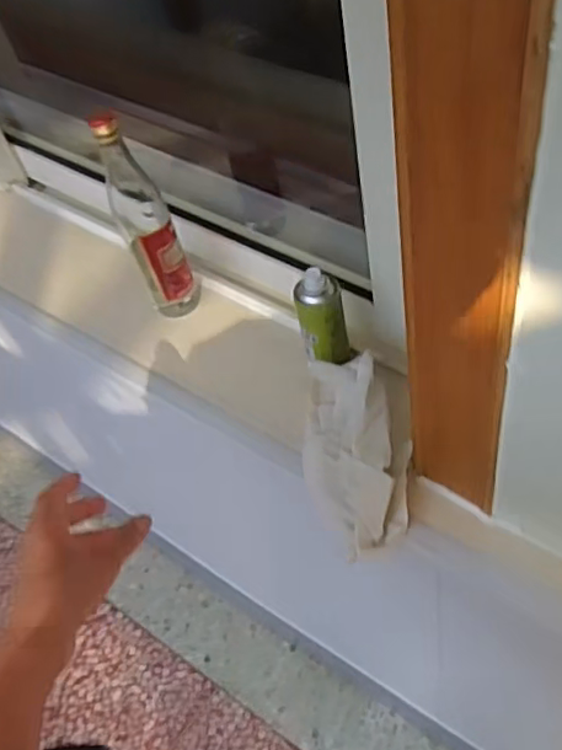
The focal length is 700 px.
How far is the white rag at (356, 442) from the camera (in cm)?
74.0
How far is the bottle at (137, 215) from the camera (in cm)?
85.8
